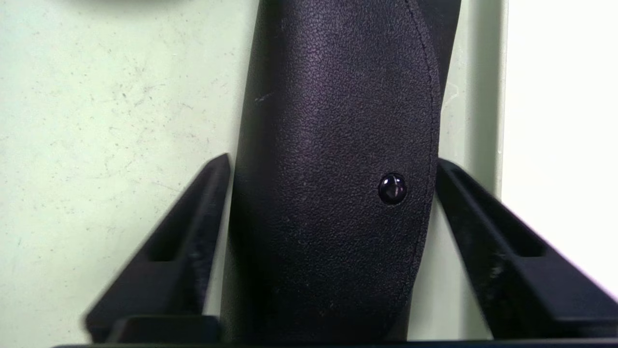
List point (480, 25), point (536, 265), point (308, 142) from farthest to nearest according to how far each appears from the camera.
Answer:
point (480, 25)
point (308, 142)
point (536, 265)

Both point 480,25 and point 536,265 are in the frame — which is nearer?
point 536,265

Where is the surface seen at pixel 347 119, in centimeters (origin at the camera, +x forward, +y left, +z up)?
(9.5, -1.2, 1.7)

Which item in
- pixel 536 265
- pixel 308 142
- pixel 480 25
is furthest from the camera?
pixel 480 25

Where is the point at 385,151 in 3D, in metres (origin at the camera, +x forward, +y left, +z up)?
(0.098, -0.024, 0.008)

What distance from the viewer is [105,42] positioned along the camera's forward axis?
0.129m

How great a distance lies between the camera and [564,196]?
13.2cm

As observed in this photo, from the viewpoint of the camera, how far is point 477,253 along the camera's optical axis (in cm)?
9.0

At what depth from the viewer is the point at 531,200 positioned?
5.22 inches

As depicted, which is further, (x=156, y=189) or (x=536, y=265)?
(x=156, y=189)

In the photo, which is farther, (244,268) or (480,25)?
(480,25)

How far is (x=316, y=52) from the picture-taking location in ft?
0.304

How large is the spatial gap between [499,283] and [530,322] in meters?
0.012

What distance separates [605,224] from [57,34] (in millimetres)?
247

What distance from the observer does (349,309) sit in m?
0.099

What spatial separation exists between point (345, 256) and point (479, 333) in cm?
8.2

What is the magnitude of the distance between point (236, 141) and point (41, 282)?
0.349 feet

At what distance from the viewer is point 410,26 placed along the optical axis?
0.097 metres

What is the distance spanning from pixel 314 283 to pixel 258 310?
0.019 meters

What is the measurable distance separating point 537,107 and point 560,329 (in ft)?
0.335

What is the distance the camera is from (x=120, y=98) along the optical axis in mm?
130

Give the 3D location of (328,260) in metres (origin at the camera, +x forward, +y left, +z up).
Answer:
(0.097, -0.006, -0.026)

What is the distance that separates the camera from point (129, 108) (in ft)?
0.427
